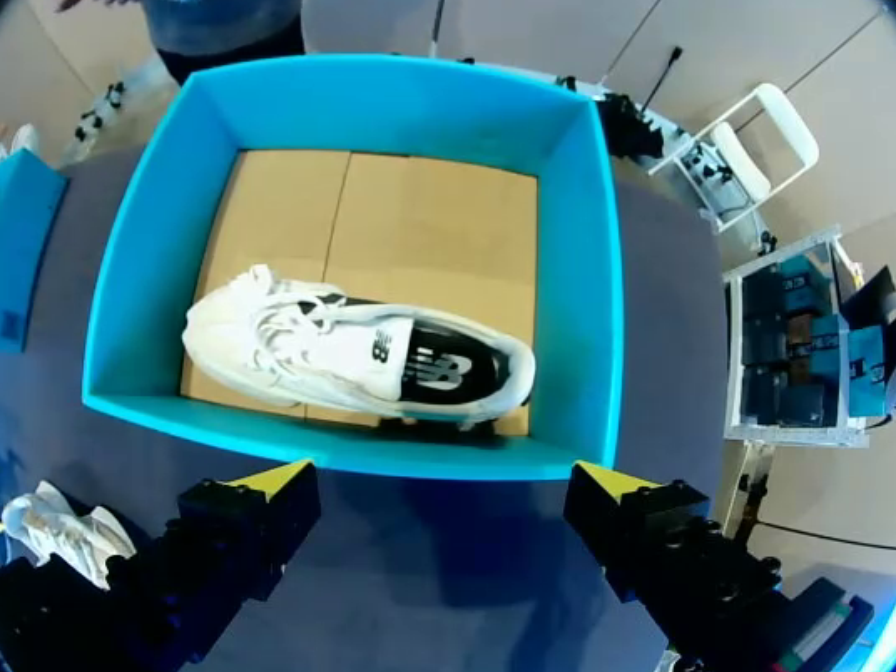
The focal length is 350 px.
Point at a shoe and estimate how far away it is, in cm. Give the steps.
Pixel: (285, 341)
Edges: (344, 408), (372, 303)
Apparent size = √((372 - 344)² + (408 - 303)²) = 109 px
Actual size ≈ 7.0 cm
Distance = focal length × actual size / apparent size = 350 × 7.0 / 109 = 22.5 cm
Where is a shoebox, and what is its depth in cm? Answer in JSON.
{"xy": [452, 119], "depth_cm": 28.7}
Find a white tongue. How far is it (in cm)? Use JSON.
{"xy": [360, 353], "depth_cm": 21.7}
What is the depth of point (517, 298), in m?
0.343
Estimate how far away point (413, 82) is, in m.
0.240
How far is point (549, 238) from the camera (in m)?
0.326
